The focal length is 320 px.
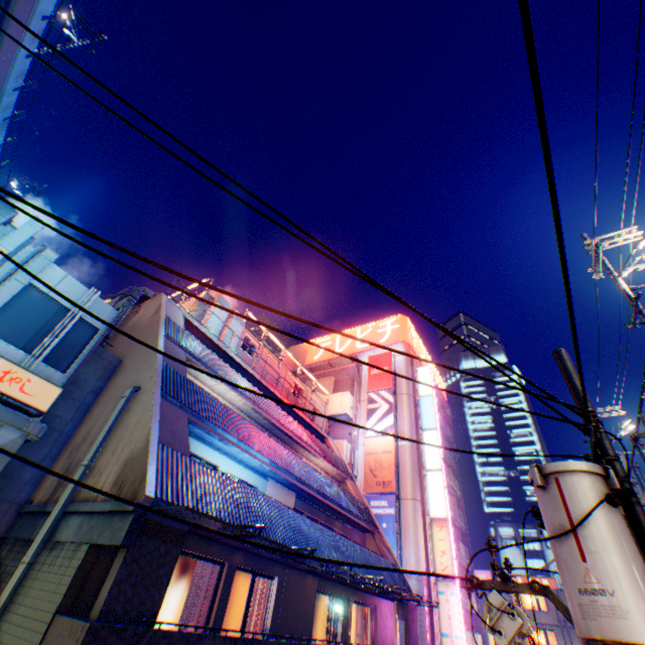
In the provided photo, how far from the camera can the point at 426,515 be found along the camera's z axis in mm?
24969

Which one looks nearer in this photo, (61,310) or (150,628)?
(150,628)

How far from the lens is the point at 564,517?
3666mm

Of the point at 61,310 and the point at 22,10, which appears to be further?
the point at 22,10

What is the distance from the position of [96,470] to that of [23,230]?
6.61 m

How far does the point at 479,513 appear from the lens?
215 ft

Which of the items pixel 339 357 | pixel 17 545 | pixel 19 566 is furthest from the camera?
pixel 339 357

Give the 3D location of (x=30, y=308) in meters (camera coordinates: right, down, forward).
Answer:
(-7.70, -0.36, 8.52)

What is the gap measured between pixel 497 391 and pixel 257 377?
7686 cm

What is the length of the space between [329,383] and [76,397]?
25.1 meters

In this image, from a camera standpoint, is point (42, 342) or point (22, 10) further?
point (22, 10)

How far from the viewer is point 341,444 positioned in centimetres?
2709

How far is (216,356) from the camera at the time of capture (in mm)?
16438

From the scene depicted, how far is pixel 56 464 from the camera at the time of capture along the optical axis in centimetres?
995

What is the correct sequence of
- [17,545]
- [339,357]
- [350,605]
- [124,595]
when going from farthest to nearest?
[339,357], [350,605], [17,545], [124,595]

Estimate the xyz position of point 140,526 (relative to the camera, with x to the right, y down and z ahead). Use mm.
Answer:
(-3770, 4229, 6684)

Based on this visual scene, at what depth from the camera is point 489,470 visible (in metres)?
69.6

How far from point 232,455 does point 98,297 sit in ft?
25.3

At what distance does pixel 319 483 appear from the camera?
16.8 metres

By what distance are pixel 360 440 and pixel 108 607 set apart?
25242mm

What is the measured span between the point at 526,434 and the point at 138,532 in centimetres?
8229

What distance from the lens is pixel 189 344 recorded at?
575 inches

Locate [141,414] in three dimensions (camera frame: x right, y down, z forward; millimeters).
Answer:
(-5180, 2640, 9234)
